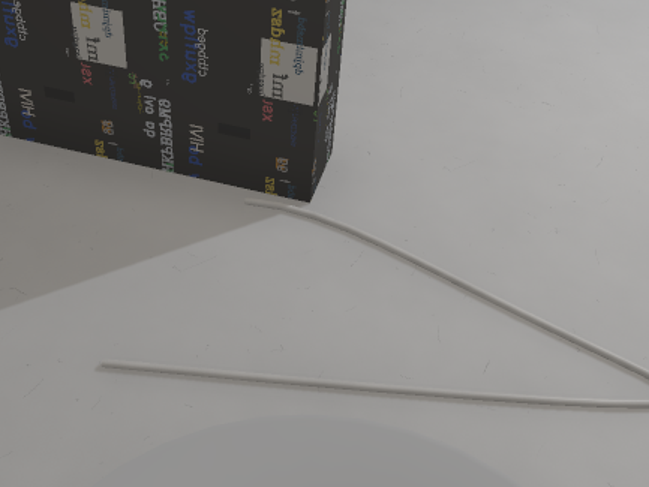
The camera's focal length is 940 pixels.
Measured from the camera, the spot at 366,111 is 62.4 cm away.
Measured from the camera, the spot at 334,92 is 54.7 cm away.
Measured from the camera, the spot at 132,99 is 53.2 cm away.
Measured from the camera, the spot at 122,141 is 55.5 cm away.
Measured from the camera, the spot at 243,174 is 54.8 cm away.
Measured from the camera, the spot at 469,134 is 61.3 cm away.
The direct distance between the spot at 122,141 and the spot at 132,99 works out to 3.3 cm.
